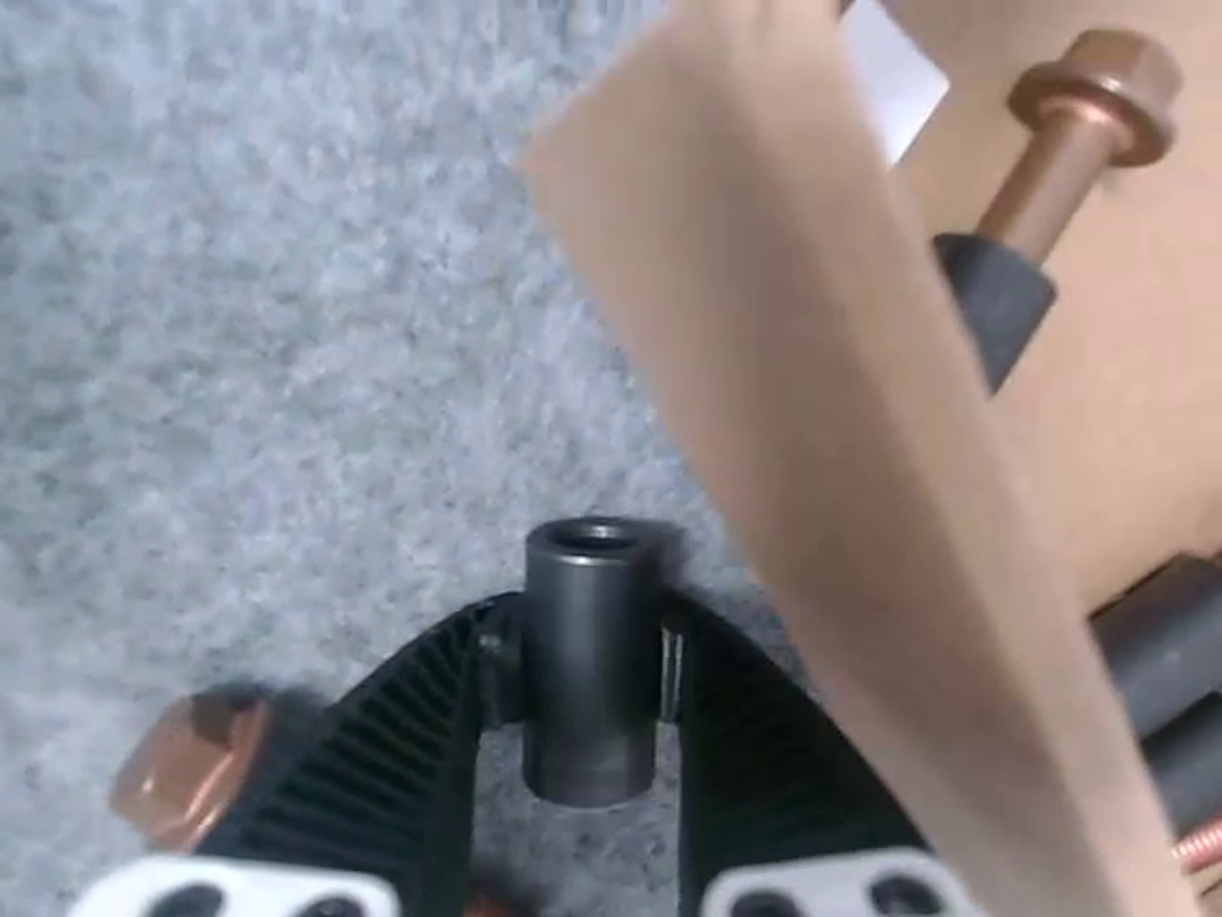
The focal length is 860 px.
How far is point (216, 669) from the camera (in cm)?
11.1
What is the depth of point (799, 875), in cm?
7.6
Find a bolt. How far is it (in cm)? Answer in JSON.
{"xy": [1096, 106], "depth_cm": 10.9}
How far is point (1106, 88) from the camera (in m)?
0.106
